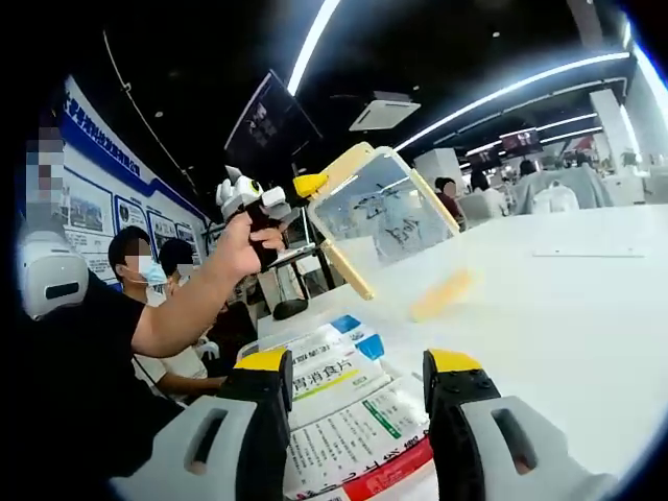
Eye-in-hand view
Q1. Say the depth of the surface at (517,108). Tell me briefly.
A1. Somewhere near 3.158 m.

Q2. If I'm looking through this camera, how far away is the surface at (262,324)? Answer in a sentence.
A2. I'd say 0.508 m.

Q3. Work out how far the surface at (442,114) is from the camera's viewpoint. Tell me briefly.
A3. About 3.522 m.

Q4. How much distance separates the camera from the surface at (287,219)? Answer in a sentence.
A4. It's roughly 0.340 m from the lens.

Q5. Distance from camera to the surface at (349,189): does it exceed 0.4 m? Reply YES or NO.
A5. NO

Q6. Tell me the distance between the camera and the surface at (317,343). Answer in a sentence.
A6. Its depth is about 0.224 m.

